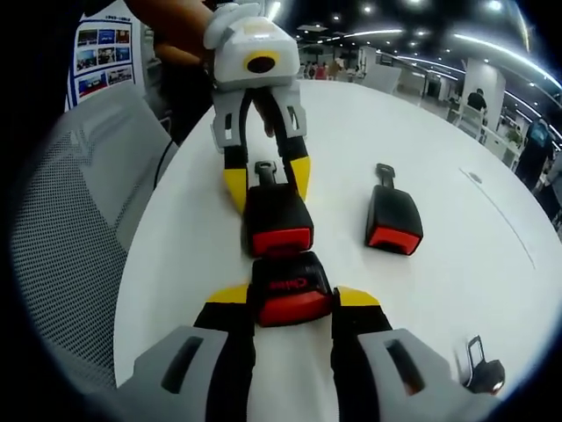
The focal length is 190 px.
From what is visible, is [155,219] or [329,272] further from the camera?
[155,219]

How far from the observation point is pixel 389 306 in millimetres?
121

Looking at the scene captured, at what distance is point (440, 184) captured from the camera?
0.823 ft

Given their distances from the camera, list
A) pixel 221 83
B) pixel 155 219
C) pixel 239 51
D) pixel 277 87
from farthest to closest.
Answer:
pixel 155 219 → pixel 277 87 → pixel 221 83 → pixel 239 51

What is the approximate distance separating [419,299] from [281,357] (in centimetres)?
12.6

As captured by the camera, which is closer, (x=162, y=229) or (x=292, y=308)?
(x=292, y=308)

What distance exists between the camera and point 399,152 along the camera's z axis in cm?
31.8

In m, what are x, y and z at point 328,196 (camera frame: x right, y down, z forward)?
(0.052, -0.014, 0.222)

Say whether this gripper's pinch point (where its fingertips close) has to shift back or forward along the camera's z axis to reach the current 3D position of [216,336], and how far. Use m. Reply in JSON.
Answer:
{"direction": "back", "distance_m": 0.069}

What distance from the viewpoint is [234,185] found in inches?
6.97

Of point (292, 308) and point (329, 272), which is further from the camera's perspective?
point (329, 272)

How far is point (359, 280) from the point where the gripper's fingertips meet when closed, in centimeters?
6.1

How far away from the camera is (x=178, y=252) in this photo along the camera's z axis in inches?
6.28

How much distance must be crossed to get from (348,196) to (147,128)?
14.03 inches

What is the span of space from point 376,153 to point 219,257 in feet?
1.019

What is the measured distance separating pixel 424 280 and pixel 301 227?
134 millimetres

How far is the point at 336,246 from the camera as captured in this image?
168 millimetres

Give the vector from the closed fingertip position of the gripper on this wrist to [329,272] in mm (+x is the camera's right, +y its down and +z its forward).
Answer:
(33, -8, 23)

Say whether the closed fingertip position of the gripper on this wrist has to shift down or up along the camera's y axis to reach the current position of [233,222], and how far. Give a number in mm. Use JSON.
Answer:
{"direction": "up", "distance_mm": 46}

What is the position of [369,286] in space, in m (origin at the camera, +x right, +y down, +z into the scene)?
(0.070, 0.066, 0.136)

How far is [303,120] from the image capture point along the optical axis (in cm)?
18.1

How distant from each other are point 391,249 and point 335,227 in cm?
6.2

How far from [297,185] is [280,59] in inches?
4.95

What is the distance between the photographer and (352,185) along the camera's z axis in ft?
0.781

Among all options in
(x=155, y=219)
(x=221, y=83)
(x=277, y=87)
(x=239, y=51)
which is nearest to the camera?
(x=239, y=51)

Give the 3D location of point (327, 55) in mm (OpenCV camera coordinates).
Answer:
(1188, -4397, 3931)

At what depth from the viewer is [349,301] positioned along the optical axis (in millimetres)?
88
